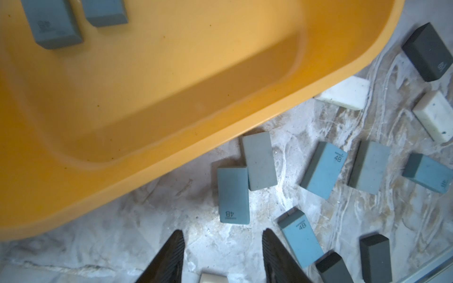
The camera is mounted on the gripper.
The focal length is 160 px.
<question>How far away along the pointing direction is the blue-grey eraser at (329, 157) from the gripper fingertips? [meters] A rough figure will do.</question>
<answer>0.06 m</answer>
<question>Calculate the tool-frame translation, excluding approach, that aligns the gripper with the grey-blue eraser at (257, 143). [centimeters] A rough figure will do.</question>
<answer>3 cm right and 3 cm up</answer>
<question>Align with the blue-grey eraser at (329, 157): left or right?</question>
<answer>right</answer>
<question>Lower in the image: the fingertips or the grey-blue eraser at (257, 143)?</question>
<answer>the fingertips</answer>
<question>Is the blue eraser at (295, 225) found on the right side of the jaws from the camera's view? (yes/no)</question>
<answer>yes</answer>
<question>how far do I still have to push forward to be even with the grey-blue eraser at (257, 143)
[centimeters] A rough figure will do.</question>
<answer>6 cm</answer>
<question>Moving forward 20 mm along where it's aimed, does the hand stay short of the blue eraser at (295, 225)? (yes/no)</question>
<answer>yes</answer>
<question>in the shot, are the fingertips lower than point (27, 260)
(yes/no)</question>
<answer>no</answer>
